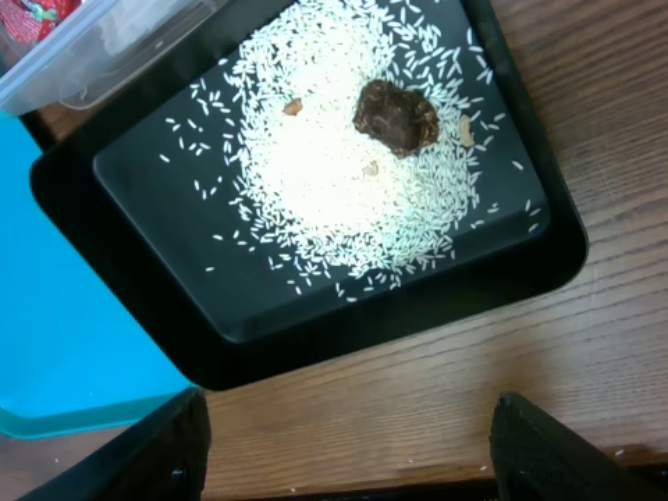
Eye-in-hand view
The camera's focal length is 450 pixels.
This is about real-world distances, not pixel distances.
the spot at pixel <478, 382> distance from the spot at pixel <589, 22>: 22 cm
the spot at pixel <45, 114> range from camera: 29 cm
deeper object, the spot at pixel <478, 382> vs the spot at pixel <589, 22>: the spot at pixel <478, 382>
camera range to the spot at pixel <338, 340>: 29 cm
